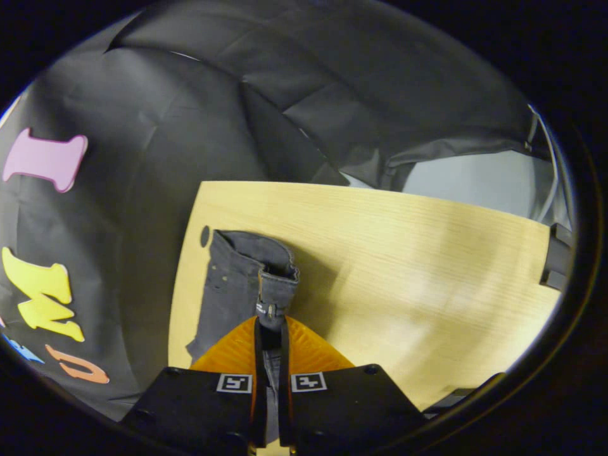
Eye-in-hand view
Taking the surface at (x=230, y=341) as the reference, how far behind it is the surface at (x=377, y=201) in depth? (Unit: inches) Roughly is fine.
4
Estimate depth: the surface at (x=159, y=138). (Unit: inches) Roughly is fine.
16
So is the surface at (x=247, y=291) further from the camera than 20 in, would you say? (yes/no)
no
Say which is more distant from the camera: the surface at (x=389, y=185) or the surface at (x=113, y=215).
surface at (x=389, y=185)
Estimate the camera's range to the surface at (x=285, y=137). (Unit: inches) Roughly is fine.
27
